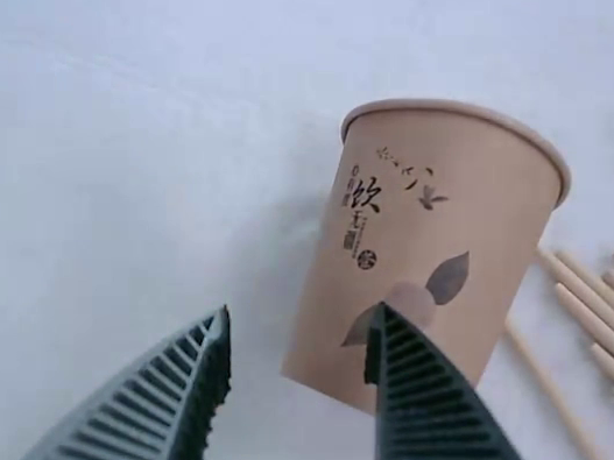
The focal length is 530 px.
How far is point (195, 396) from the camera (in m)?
0.104
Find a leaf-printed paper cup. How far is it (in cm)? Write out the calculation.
Pixel: (447, 189)
Edge pixels: (321, 234), (519, 282)
Apparent span = √((519 − 321)² + (282 − 234)²) = 204 px
True span ≈ 5.5 cm
Depth = focal length × true span / apparent span = 530 × 5.5 / 204 = 14.3 cm
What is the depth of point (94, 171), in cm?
21.4
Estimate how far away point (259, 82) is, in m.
0.220
